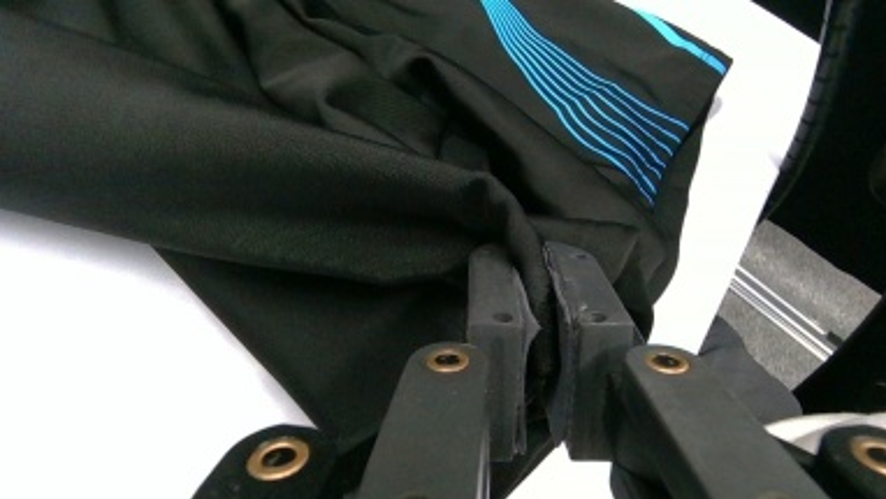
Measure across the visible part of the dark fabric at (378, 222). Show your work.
Physical size ≈ 21.0 cm
Edges: (73, 222), (680, 222)
Apparent size = 680 - 73 = 607 px
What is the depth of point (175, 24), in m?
0.177
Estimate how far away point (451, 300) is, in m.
0.161
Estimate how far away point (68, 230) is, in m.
0.147
